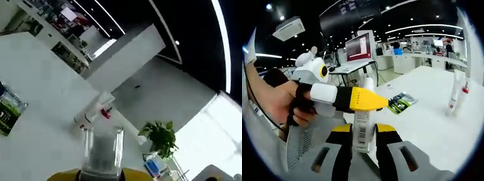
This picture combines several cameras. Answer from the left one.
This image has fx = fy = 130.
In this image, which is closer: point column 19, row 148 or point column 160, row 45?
Point column 19, row 148

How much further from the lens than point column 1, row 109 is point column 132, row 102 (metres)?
3.2 m

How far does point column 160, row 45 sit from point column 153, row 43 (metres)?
0.2 m

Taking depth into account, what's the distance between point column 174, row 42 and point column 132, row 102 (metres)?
1.8 m

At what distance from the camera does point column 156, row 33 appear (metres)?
2.8 m

